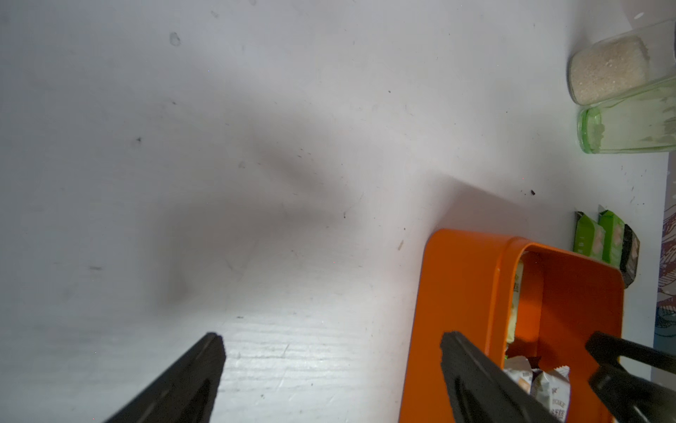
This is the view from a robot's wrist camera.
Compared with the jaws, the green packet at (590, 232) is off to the right.
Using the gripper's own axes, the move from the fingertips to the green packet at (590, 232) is 31.3 cm right, 6.8 cm down and 18.1 cm forward.
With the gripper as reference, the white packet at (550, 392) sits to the right.
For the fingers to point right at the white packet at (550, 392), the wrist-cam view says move down.
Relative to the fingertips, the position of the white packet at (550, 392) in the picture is lower.
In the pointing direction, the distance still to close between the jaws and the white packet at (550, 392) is 5.1 cm.
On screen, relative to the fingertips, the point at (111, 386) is lower.
